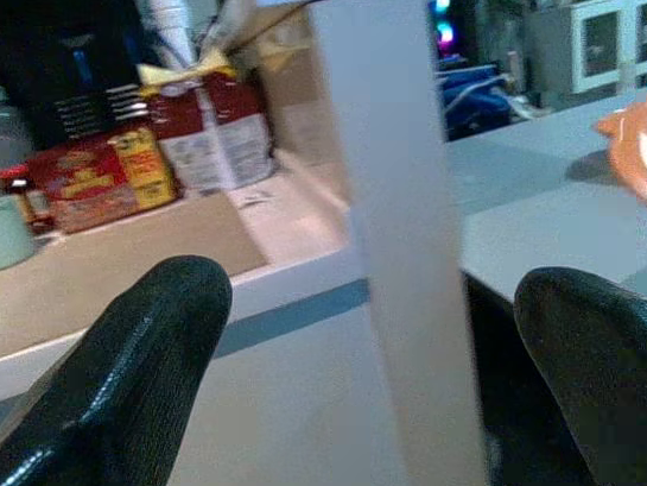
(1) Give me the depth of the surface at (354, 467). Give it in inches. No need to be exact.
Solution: It's about 19 in away.
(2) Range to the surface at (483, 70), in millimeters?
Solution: It's about 1062 mm away.
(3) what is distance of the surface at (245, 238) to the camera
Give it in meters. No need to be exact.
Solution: It's 0.48 m away.
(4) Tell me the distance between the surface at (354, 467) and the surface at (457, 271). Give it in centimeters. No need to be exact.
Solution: Estimated: 22 cm.
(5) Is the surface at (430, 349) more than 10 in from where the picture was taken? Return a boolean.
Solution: True
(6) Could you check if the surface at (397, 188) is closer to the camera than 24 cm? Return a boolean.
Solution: False
